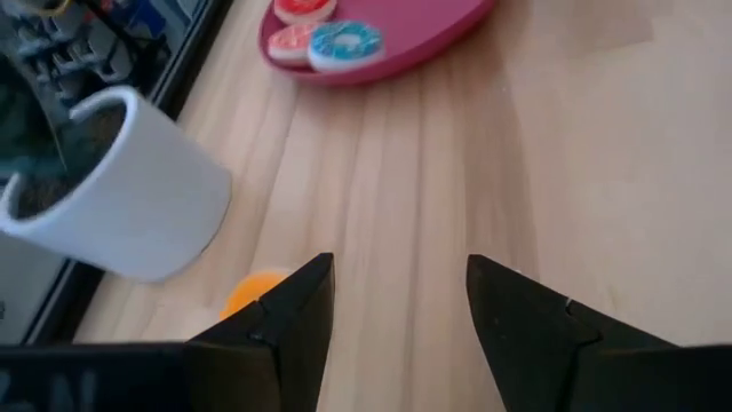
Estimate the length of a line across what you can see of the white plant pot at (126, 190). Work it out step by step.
Real size ≈ 8.9 cm
Edges: (69, 257), (180, 130)
Size in pixels = √((180 − 69)² + (257 − 130)²) = 169 px
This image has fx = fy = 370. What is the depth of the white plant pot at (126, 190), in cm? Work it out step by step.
Depth = focal length × real size / size in pixels = 370 × 8.9 / 169 = 19.5 cm
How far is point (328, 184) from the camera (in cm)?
21.1
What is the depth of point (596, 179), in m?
0.152
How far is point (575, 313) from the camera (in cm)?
6.8
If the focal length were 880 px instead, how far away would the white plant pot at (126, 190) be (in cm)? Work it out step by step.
Depth = focal length × real size / size in pixels = 880 × 8.9 / 169 = 46.3 cm
